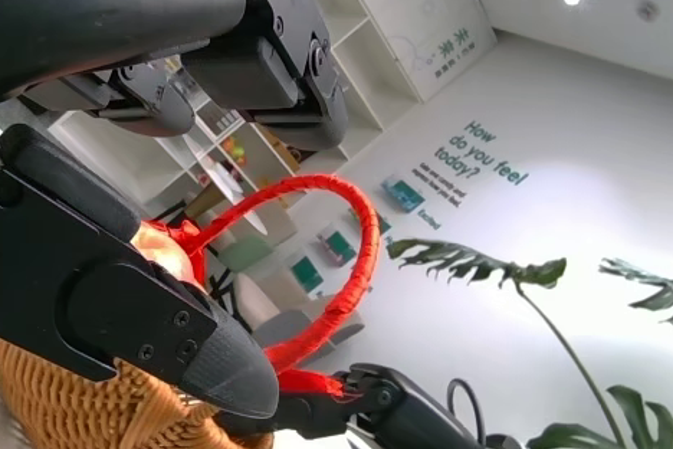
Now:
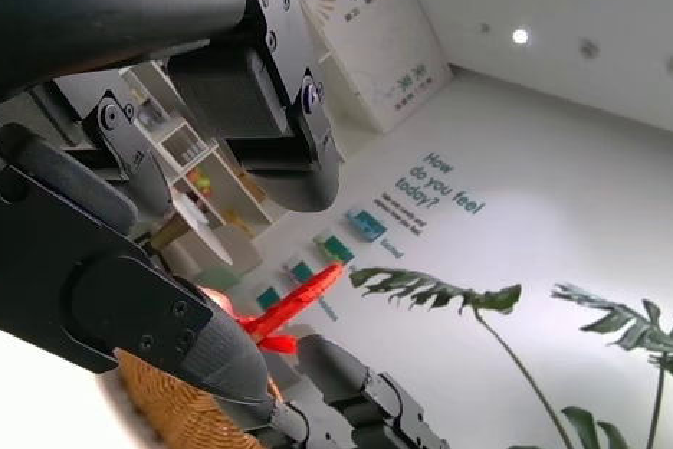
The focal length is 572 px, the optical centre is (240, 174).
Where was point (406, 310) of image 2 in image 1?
[444, 282]
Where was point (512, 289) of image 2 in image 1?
[557, 264]
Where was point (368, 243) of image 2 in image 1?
[405, 214]
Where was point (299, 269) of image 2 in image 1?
[334, 239]
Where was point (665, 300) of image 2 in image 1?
out of view
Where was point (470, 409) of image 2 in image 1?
[509, 383]
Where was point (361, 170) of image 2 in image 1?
[399, 139]
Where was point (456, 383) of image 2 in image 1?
[494, 357]
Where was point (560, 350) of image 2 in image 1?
[605, 326]
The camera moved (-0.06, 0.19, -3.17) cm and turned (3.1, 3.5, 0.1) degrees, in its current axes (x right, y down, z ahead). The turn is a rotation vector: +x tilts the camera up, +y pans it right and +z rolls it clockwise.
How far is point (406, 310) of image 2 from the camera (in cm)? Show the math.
In image 1: (444, 282)
Lens distortion: small
With the camera's turn undone = (444, 282) rotated by (-3.1, -3.5, -0.1) degrees = (408, 312)
Parallax in x = 408 - 406 = 2 px, too small to triangulate
Depth by eye ≈ 312.4 cm
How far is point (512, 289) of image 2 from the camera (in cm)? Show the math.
In image 1: (557, 264)
Lens distortion: small
With the camera's turn undone = (557, 264) rotated by (-3.1, -3.5, -0.1) degrees = (516, 292)
Parallax in x = 516 - 512 = 4 px, too small to triangulate
Depth by eye ≈ 202.6 cm
